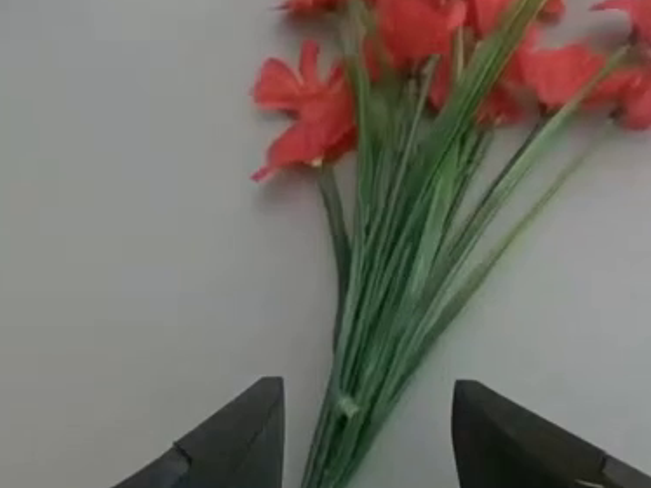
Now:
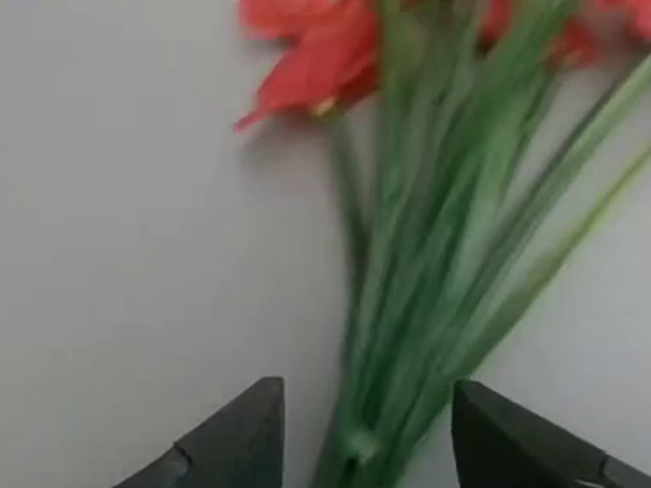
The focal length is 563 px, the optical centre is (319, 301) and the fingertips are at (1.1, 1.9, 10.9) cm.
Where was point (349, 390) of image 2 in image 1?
[338, 368]
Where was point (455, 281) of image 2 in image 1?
[412, 287]
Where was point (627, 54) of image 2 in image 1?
[538, 116]
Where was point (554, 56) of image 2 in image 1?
[485, 118]
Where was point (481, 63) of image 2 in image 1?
[429, 127]
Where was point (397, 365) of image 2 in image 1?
[372, 347]
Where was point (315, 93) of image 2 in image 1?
[311, 152]
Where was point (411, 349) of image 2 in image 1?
[381, 336]
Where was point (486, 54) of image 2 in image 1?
[433, 120]
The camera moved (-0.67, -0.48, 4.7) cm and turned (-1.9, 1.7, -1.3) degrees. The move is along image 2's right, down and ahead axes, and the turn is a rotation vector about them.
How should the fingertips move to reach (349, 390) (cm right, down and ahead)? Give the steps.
In image 1: (338, 368)
Lens distortion: small
With the camera's turn undone = (338, 368) rotated by (1.9, -1.7, 1.3) degrees = (320, 349)
Disparity in y = 349 - 390 = -41 px
Pixels from centre = 349 - 301 = 48 px
Depth = (focal length × move down - pixels from centre × move ahead) / disparity = (563 × (-0.48) - 48 × 4.7) / (-41) = (-270.24 - 225.6) / (-41) = -495.84 / (-41) = 12.1 cm
Right of the camera = (x - centre x) × depth / focal length = (349 - 319) × 12.1 / 563 = 0.6 cm
Down from the camera = (y - centre y) × depth / focal length = (390 - 301) × 12.1 / 563 = 1.9 cm
Offset = (right, down, depth) - fingertips = (0.6, 1.9, 12.1) - (1.1, 1.9, 10.9) = (-0.5, 0.0, 1.2) cm
Would the fingertips close on that exact spot? maybe
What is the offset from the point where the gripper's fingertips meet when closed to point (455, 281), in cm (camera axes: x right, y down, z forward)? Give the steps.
In image 1: (412, 287)
Lens distortion: small
With the camera's turn undone = (412, 287) rotated by (1.9, -1.7, 1.3) degrees = (396, 270)
Disparity in x = 396 - 455 = -59 px
Pixels from centre = 396 - 319 = 77 px
Depth = (focal length × move right - pixels from centre × move ahead) / disparity = (563 × (-0.67) - 77 × 4.7) / (-59) = (-377.21 - 361.9) / (-59) = -739.11 / (-59) = 12.5 cm
Right of the camera = (x - centre x) × depth / focal length = (455 - 319) × 12.5 / 563 = 3.0 cm
Down from the camera = (y - centre y) × depth / focal length = (281 - 301) × 12.5 / 563 = -0.4 cm
Offset = (right, down, depth) - fingertips = (3.0, -0.4, 12.5) - (1.1, 1.9, 10.9) = (1.9, -2.3, 1.6) cm
Would the fingertips close on that exact spot? no
